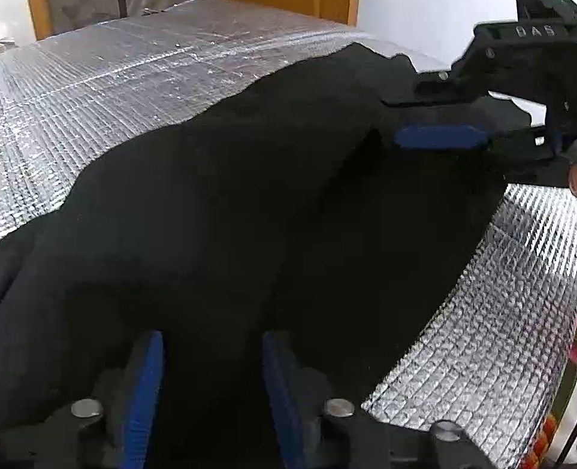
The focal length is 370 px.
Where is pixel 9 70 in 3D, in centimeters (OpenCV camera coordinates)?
(-34.4, -21.8, 33.6)

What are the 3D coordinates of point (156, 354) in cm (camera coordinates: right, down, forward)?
(-3.7, 3.4, 9.5)

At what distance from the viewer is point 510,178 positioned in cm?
21.2

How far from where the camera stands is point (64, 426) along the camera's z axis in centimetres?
5.8

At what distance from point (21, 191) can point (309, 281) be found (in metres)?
0.169

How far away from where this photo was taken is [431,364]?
0.413 ft

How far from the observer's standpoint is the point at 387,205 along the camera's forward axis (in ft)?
0.606

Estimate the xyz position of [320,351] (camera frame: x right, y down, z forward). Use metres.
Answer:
(0.012, 0.041, 0.125)

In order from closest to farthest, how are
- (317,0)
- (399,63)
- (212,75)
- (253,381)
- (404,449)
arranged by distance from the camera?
(404,449)
(253,381)
(212,75)
(399,63)
(317,0)

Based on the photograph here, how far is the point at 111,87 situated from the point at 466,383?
329 mm

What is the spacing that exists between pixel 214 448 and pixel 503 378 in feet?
0.372

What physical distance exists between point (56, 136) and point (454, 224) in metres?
0.259

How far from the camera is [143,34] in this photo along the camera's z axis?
41.4cm

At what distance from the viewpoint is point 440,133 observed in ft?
0.689

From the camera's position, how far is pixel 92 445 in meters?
0.056

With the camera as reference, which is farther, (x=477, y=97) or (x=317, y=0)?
(x=317, y=0)

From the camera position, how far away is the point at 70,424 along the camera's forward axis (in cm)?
5.9

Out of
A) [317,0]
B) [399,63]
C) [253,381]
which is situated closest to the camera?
[253,381]

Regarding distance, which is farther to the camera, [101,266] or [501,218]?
[501,218]

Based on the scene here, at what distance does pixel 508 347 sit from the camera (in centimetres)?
13.3

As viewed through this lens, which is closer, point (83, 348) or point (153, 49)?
point (83, 348)

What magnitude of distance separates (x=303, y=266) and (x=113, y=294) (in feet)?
0.247

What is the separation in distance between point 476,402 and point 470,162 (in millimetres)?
155
